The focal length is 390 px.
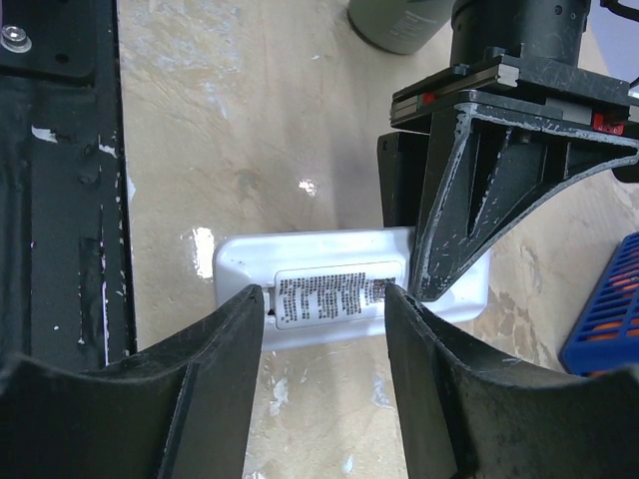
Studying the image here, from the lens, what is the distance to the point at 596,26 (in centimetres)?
65.9

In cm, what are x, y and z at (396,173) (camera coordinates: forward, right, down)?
(19.1, 3.4, -3.5)

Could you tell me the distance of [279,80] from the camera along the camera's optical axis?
0.953 feet

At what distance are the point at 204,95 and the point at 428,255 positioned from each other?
18.5 cm

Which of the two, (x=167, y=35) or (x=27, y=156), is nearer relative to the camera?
(x=27, y=156)

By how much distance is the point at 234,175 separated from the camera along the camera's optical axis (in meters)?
0.250

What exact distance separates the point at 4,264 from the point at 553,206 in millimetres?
465

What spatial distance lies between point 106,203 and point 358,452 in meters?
0.203

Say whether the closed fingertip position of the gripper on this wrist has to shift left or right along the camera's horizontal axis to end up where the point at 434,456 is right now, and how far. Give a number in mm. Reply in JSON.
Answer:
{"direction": "right", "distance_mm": 24}

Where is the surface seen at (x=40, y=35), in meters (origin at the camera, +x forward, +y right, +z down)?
(0.209, -0.154, -0.113)

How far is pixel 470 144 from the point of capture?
0.162 metres

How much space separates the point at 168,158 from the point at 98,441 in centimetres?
21.2

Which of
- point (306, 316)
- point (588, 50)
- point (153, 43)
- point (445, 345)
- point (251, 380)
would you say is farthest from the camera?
point (588, 50)

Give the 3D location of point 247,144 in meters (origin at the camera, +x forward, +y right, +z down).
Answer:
(0.262, -0.054, -0.068)

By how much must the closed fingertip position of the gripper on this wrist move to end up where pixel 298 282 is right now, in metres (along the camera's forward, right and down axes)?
(0.004, -0.010, -0.003)

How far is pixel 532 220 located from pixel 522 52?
11.34 inches

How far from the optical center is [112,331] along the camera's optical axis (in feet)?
0.624

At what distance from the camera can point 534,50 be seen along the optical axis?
0.163 m

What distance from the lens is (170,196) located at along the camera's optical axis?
0.227 m

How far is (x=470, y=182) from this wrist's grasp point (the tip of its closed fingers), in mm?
79

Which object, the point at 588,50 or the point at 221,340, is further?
the point at 588,50

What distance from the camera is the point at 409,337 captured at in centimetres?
10.4

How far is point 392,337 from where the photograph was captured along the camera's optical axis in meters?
0.130

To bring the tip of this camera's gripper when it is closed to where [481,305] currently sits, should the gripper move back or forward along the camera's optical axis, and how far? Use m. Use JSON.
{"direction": "forward", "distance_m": 0.043}

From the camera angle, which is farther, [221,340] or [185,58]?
[185,58]

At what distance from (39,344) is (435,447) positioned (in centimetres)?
17.8

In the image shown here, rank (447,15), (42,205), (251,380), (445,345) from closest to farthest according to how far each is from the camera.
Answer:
(445,345), (251,380), (42,205), (447,15)
